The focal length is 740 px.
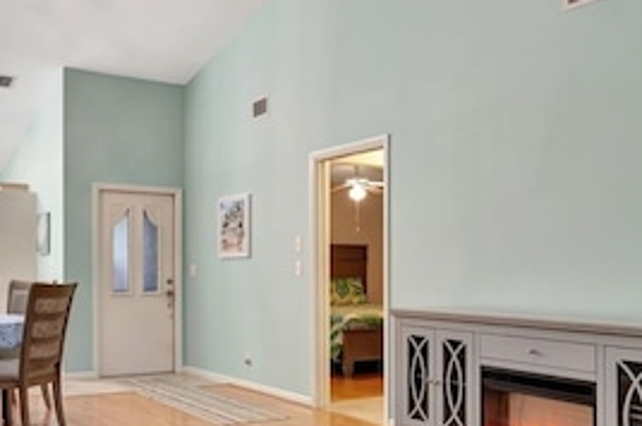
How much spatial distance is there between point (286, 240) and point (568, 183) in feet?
8.42

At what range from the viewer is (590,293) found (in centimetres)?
375

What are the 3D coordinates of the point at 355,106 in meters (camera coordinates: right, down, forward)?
(0.22, -0.73, 5.29)

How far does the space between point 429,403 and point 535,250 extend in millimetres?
983

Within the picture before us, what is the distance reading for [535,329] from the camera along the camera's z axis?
3.47 meters

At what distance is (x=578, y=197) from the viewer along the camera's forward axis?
12.6 feet

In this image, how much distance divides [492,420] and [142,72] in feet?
16.6

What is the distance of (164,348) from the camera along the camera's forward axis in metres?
7.30

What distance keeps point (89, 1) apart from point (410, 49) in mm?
2735

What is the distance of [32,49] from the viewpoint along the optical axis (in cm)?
656

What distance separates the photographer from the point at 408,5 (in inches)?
193

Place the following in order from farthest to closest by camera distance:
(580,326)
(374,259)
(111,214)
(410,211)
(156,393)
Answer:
1. (374,259)
2. (111,214)
3. (156,393)
4. (410,211)
5. (580,326)

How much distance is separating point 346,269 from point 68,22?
4130 millimetres

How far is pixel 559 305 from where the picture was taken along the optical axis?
153 inches

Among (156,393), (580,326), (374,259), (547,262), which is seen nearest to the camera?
(580,326)

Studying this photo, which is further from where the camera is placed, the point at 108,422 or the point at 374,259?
the point at 374,259

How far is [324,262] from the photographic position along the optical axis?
559 centimetres

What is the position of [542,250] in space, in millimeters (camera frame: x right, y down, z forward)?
(1135, 209, 3994)

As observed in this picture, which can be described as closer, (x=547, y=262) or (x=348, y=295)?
(x=547, y=262)

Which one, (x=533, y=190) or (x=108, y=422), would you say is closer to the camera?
(x=533, y=190)

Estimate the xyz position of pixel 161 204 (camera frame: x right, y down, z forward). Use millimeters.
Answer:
(-1652, -74, 7455)

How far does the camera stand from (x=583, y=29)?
3899mm

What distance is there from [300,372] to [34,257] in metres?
3.66
